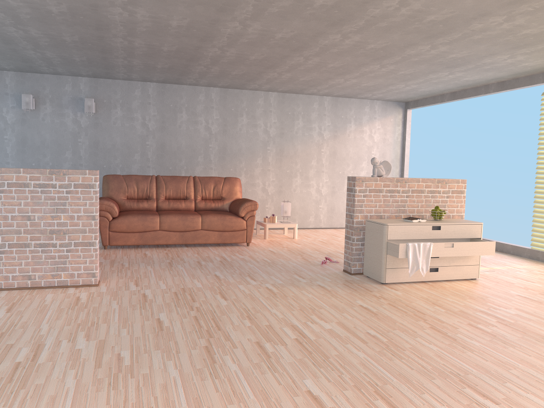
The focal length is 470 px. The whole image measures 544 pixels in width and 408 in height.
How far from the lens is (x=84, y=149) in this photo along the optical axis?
7565 mm

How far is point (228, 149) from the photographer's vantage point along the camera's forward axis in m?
8.25

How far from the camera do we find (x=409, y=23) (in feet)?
14.0

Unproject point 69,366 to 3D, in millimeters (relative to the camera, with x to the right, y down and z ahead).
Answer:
(-1116, 899, 2600)

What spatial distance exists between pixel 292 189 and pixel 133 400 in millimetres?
6609

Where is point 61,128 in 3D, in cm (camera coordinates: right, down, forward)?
(-333, -119, 744)

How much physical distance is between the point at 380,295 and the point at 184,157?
4787 mm

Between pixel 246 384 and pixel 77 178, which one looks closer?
pixel 246 384

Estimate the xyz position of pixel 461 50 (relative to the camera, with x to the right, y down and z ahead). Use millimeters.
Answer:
(2082, -1685, 5180)

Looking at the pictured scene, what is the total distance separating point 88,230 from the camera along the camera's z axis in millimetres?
4244

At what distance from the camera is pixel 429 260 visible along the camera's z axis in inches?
179

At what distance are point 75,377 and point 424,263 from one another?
10.7 feet

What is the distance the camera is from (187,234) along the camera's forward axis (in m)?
6.42

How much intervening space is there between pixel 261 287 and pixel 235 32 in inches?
100

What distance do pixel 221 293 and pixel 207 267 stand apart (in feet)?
3.58

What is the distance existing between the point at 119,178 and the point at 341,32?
388cm

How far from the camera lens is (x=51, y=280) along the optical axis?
4.19 meters

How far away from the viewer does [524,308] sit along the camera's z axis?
3997mm

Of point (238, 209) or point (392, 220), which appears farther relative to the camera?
point (238, 209)

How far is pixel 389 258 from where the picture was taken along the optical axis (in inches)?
183

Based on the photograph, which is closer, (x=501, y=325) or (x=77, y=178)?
(x=501, y=325)

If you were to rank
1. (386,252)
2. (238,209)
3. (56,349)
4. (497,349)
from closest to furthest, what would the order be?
(56,349)
(497,349)
(386,252)
(238,209)

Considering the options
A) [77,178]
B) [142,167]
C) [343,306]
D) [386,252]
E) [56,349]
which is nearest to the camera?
[56,349]
